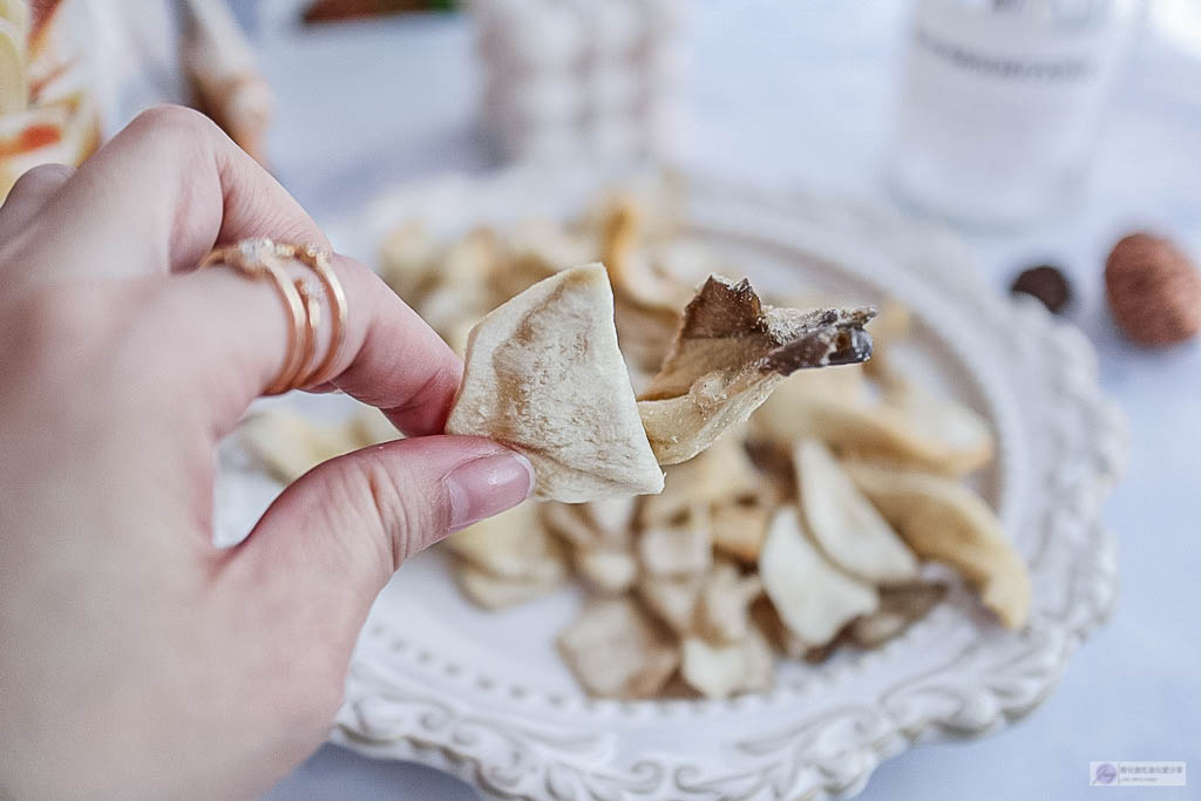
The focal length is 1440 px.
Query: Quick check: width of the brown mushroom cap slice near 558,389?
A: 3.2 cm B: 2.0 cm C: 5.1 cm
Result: A
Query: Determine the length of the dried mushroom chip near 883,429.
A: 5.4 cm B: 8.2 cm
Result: A
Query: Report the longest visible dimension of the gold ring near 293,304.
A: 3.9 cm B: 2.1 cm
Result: B
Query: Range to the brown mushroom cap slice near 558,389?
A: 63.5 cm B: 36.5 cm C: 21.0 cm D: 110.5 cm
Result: C
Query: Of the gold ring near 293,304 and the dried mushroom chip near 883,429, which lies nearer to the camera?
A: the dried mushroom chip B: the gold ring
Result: B
